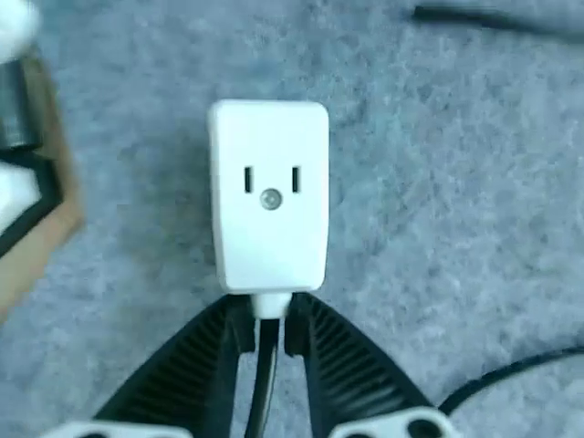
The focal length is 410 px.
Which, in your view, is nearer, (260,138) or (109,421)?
(109,421)

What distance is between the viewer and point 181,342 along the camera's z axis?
0.10 meters

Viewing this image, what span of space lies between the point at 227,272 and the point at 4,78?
83mm

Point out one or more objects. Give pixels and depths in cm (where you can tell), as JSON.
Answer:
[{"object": "grey desk", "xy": [456, 202]}, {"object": "cord", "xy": [265, 374]}, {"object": "white outlet socket", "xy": [269, 195], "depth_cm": 10.3}]

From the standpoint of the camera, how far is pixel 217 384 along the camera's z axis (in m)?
0.09

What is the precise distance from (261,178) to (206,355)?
4.4 centimetres

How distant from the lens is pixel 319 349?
0.10 m

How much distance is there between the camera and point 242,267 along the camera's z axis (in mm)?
105

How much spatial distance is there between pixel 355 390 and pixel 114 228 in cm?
10.2

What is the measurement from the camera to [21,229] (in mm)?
125

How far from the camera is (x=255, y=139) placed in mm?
100

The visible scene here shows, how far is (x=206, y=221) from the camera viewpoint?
14.9 cm

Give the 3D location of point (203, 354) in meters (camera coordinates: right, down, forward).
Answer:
(-0.023, 0.031, 0.096)

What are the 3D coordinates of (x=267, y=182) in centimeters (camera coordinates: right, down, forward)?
(-0.8, -0.9, 10.1)

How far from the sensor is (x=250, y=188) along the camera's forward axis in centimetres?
10.2

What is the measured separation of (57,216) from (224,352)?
0.242 feet

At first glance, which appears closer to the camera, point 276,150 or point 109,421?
point 109,421

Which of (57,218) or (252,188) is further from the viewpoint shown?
(57,218)
